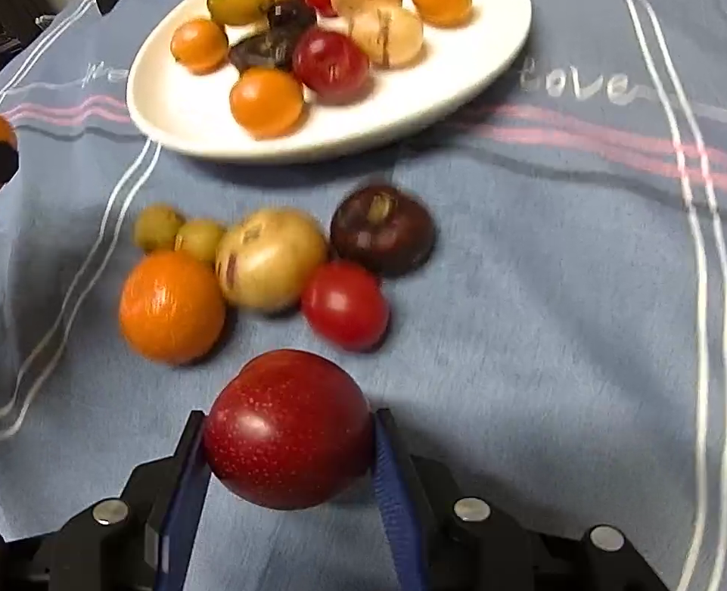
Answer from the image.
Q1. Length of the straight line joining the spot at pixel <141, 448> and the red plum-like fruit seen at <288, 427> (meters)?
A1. It comes to 0.111 m.

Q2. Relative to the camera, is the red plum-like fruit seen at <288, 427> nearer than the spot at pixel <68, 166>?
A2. yep

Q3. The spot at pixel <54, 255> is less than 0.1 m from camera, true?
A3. nope

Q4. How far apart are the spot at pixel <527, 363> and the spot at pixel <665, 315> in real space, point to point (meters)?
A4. They're about 0.062 m apart.

